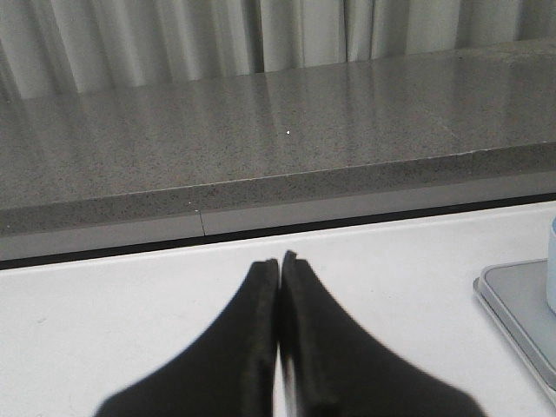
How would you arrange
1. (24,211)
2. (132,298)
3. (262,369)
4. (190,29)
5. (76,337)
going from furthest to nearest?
(190,29) > (24,211) > (132,298) > (76,337) > (262,369)

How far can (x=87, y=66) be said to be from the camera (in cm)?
108.4

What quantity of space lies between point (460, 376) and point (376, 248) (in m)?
0.199

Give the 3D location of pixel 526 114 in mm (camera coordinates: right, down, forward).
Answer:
(382, -116, 664)

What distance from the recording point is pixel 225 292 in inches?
20.25

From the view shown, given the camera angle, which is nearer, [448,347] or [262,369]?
[262,369]

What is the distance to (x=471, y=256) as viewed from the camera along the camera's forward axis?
1.733ft

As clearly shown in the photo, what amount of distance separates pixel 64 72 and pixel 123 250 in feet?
2.317

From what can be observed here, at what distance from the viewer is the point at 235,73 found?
113.2 cm

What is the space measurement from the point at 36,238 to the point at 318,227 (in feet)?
1.275

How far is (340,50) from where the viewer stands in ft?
3.613

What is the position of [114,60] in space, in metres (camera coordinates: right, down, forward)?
(-0.423, -0.331, 1.102)

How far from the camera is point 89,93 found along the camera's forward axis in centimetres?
110.7

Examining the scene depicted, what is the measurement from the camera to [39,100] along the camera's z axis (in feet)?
3.606

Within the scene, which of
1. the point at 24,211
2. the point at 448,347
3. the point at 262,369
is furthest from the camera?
the point at 24,211

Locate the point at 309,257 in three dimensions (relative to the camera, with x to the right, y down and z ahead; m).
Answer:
(0.041, 0.090, 0.558)

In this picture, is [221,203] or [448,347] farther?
[221,203]

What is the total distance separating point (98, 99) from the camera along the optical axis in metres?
1.043

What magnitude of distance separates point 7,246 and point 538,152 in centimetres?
72.9

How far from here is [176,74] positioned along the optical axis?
44.55 inches

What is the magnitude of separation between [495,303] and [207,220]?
0.361m

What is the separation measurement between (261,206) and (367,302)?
0.193 m

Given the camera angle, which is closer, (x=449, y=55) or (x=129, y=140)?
(x=129, y=140)
